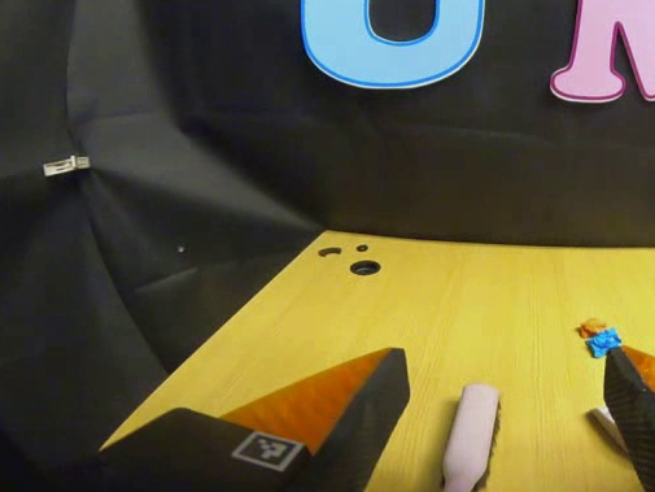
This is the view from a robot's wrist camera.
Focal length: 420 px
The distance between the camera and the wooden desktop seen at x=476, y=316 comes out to 54.7 cm.
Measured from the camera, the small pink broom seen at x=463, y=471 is 27.8 cm away.
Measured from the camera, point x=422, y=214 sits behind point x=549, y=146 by 17.2 cm.
